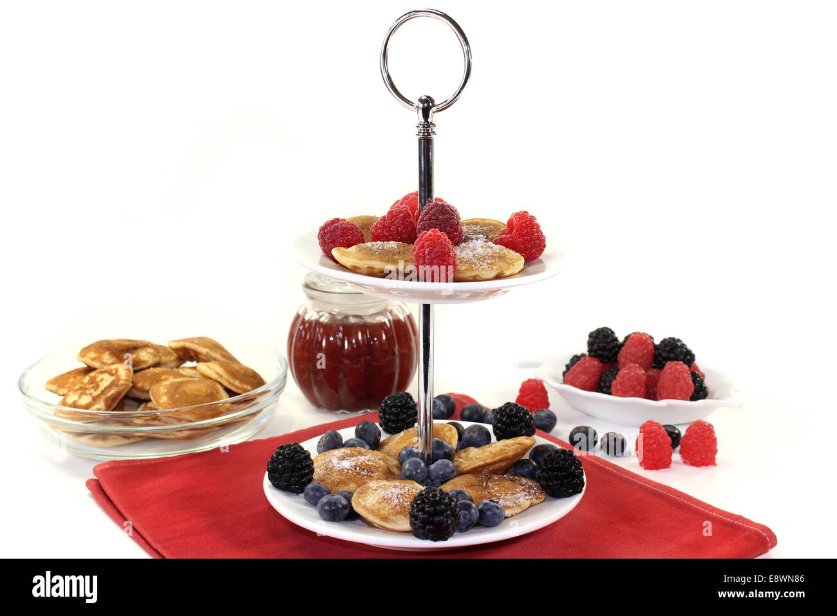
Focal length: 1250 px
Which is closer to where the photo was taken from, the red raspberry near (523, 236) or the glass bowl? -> I'd say the red raspberry.
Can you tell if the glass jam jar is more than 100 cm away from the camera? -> No.
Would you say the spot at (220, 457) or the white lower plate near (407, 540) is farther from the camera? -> My answer is the spot at (220, 457).
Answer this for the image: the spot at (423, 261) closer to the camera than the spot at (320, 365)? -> Yes.
